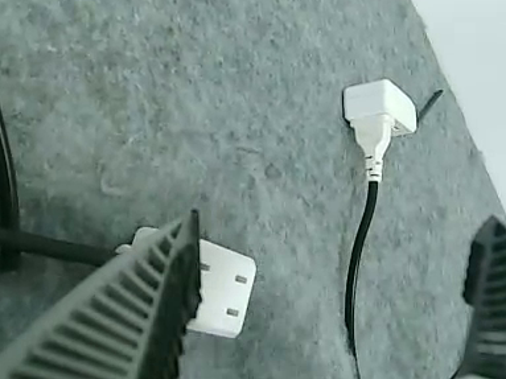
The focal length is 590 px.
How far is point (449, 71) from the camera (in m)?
0.519
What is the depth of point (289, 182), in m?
0.293
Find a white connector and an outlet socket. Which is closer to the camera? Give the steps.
White connector: pixel (379, 110), depth ≈ 33.8 cm
Outlet socket: pixel (218, 291), depth ≈ 20.8 cm
Depths: 20.8 < 33.8
Closer to the camera: outlet socket
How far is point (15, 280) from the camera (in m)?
0.166
